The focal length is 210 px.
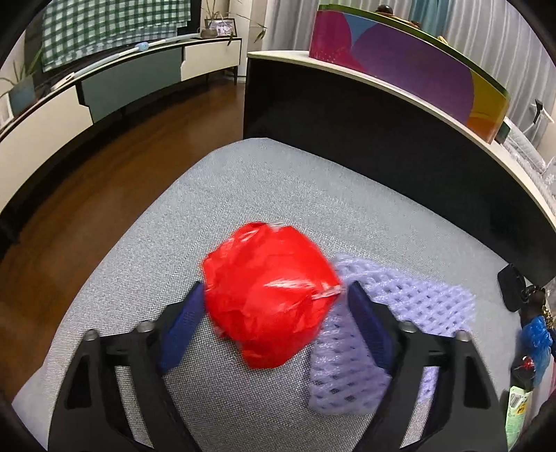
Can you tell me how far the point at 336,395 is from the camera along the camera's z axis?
0.082 metres

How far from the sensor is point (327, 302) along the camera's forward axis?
99mm

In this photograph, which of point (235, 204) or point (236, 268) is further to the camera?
point (235, 204)

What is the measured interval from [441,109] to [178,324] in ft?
0.902

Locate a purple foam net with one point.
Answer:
(426, 304)

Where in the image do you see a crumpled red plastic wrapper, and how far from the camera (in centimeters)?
(269, 296), 9.1 centimeters

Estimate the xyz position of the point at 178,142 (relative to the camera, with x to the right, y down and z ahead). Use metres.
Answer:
(-0.448, -0.379, 0.831)

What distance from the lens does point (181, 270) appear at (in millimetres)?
127

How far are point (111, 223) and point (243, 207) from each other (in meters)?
0.627

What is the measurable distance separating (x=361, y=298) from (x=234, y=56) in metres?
1.679

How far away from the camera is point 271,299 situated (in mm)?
90

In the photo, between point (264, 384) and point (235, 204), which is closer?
point (264, 384)

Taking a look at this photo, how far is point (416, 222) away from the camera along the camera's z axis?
18.0 cm

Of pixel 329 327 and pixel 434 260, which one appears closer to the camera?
pixel 329 327

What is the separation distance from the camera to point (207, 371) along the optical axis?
0.092 meters

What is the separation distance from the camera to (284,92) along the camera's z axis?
0.187 m

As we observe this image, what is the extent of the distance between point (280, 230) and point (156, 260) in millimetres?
87

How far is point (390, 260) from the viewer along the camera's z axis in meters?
0.150

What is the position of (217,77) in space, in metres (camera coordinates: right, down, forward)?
(-0.497, -1.219, 1.390)
